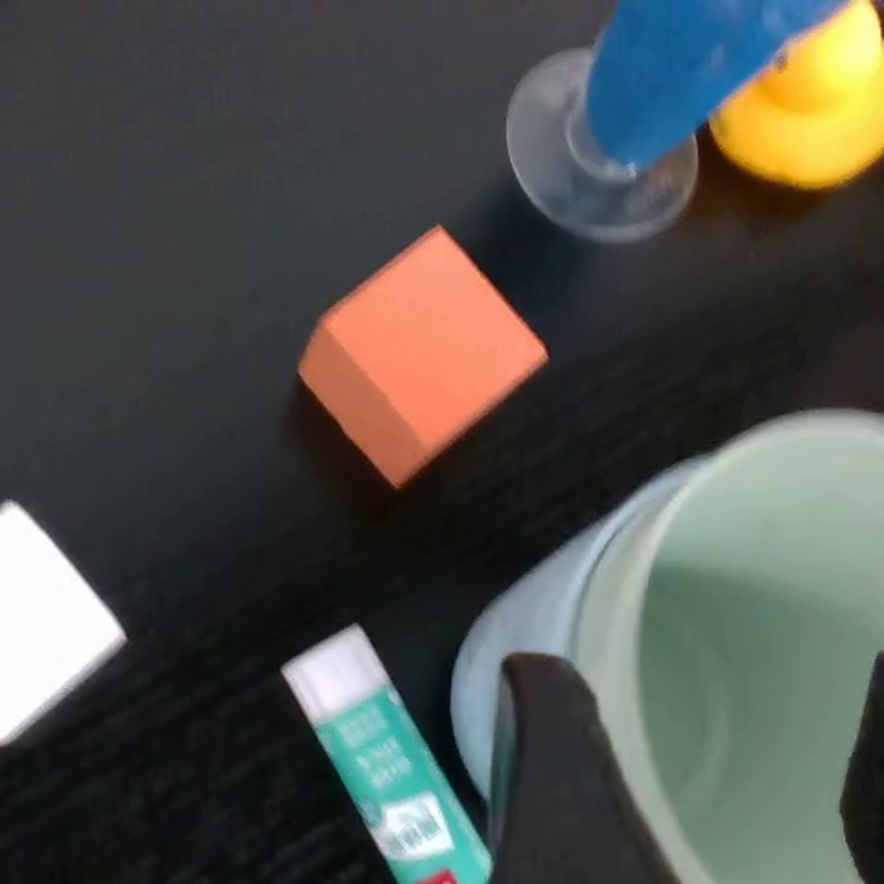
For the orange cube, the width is 5.3 centimeters.
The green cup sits 23.2 centimeters from the camera.
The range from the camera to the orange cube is 26.3 centimeters.
